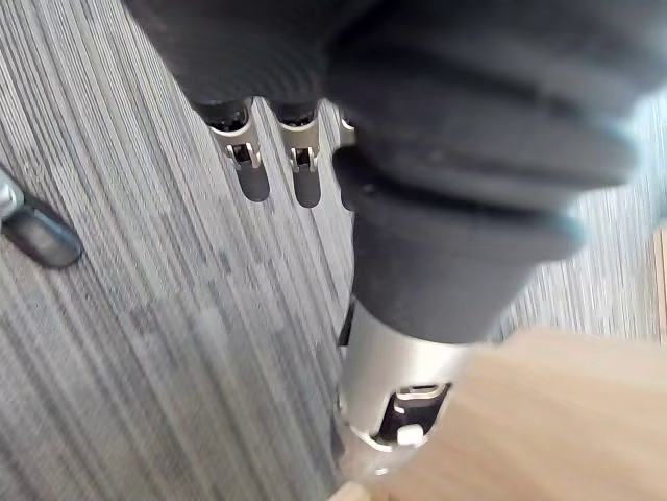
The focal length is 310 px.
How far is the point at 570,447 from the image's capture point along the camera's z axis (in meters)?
0.351

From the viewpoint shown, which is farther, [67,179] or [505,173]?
[67,179]

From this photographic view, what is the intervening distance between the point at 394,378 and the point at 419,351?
15 millimetres

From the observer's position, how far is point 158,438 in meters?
0.535

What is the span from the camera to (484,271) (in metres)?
0.056

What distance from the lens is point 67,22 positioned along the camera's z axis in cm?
47.3

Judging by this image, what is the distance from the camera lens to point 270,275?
25.85 inches

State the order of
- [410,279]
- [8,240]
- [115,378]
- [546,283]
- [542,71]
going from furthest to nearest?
[546,283] > [115,378] > [8,240] > [410,279] > [542,71]

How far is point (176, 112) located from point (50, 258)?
0.309 metres

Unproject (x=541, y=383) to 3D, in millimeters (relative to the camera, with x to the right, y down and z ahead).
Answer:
(229, 145, 368)

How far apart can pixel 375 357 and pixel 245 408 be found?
2.096 ft

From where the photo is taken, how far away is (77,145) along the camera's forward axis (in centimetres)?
48.1

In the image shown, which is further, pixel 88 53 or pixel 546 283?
pixel 546 283

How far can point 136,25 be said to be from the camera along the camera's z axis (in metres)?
0.528

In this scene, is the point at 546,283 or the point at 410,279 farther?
the point at 546,283

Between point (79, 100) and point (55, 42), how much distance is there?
0.088 meters

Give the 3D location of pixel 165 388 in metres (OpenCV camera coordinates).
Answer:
(-0.308, 0.224, 0.543)

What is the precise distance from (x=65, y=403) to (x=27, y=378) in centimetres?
6.2

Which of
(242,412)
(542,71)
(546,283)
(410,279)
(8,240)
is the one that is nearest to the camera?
(542,71)

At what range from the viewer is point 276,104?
0.101m

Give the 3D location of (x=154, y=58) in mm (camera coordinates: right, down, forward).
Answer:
(-327, -344, 545)

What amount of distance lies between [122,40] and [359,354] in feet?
2.248

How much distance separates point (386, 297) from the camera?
6.6 centimetres
